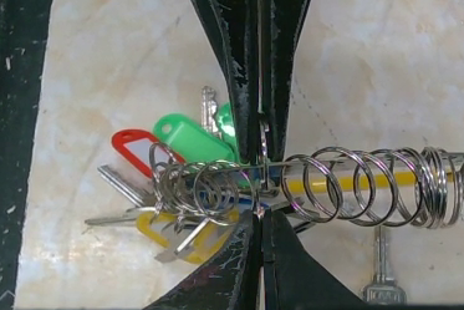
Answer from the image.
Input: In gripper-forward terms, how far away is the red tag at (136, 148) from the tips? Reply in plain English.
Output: Around 8.6 centimeters to go.
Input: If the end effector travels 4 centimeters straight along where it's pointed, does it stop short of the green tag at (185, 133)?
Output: yep
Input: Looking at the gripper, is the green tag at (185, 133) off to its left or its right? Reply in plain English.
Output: Left, I think.
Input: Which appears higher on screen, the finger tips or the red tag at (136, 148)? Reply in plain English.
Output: The red tag at (136, 148) is higher in the shot.
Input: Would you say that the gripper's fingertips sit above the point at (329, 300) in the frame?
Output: Yep.
